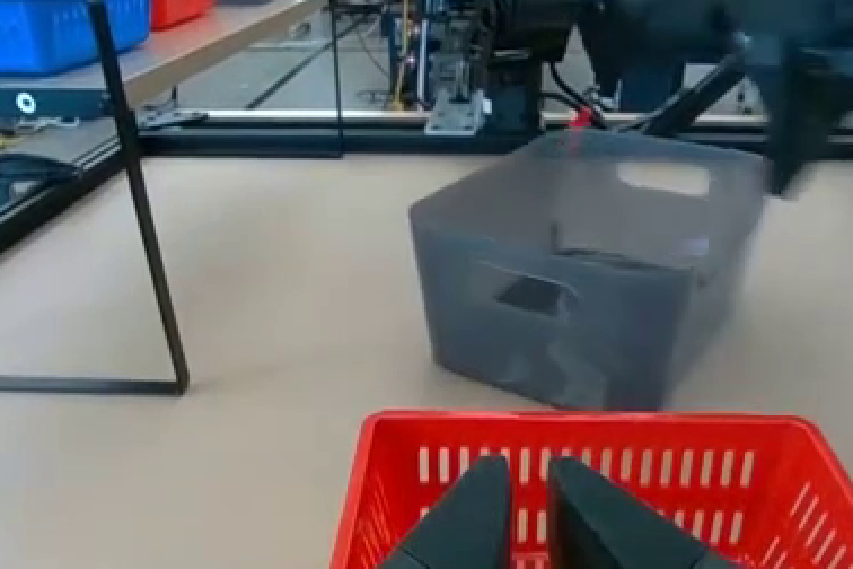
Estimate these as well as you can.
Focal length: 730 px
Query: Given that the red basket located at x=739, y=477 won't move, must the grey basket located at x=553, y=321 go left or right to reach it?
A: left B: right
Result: B: right
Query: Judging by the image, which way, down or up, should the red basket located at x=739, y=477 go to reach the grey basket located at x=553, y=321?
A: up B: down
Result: A: up
